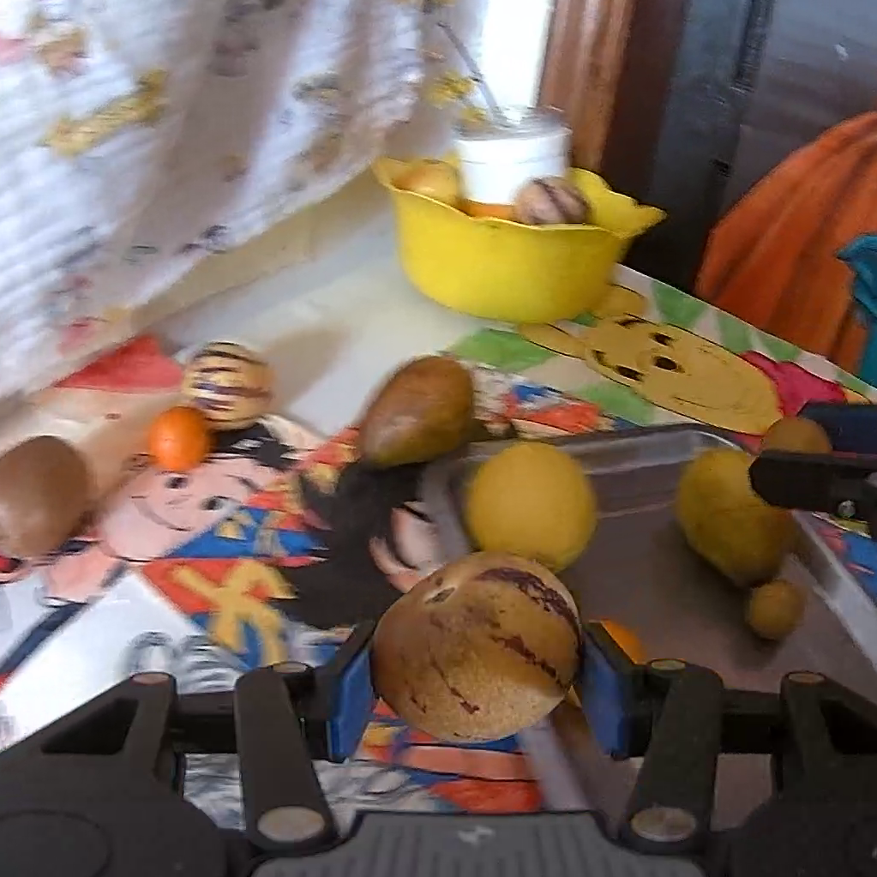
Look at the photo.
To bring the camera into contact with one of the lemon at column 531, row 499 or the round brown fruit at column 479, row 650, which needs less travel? the round brown fruit
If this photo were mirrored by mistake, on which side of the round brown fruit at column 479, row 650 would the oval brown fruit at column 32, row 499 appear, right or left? right
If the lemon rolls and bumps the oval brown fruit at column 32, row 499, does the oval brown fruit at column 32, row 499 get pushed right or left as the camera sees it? left
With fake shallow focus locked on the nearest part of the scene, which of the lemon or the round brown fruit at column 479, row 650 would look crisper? the round brown fruit
